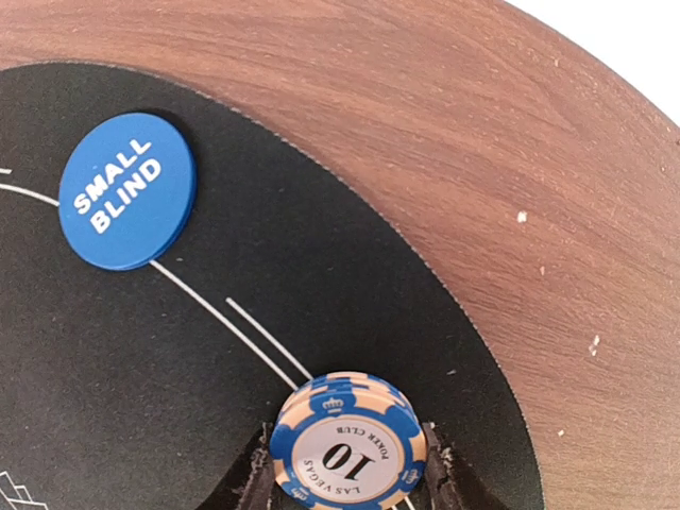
Give me the range from the camera to the spot at (135, 129). I need it in centimetres. Leave out the unit.
9.5

Work out whether the spot at (538, 190) or the spot at (276, 453) is the more distant one.
spot at (538, 190)

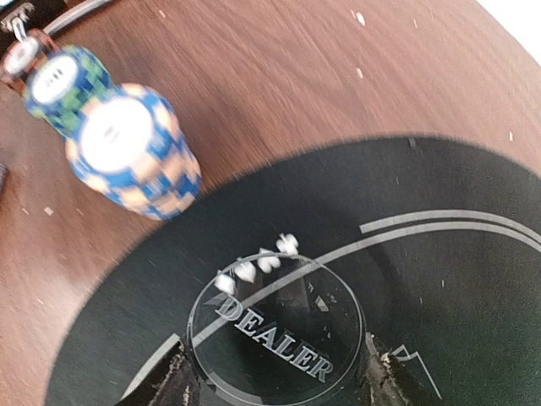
Give me the range from the camera to the spot at (252, 51). I need it in centimetres. Leave out the unit.
15.8

Work out whether the spot at (117, 26) or the spot at (91, 352) is the more distant one.
spot at (117, 26)

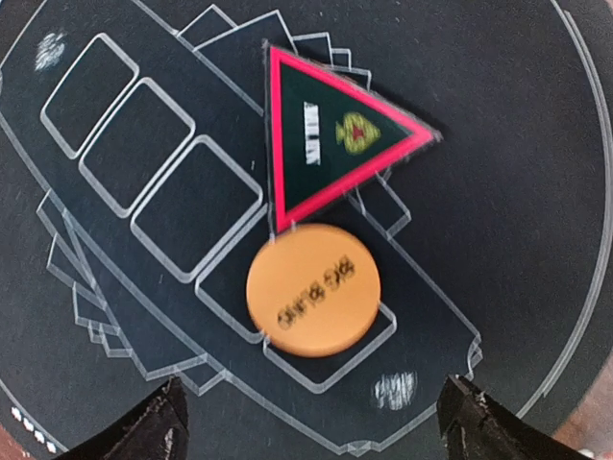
Give me the range from the camera to the spot at (572, 111). I need it in centimetres. Leave out the unit.
10.8

Work out whether the spot at (484, 411) or the spot at (46, 245) is the more distant one.
spot at (46, 245)

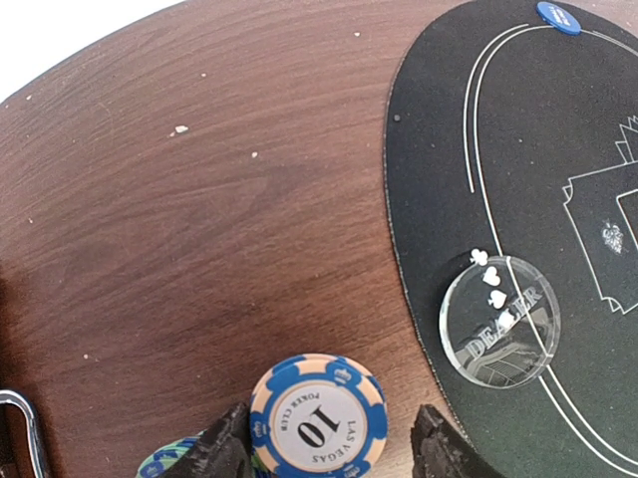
Give me the range from the camera to the spot at (419, 395). I need it in centimetres. Leave out the unit.
13.4

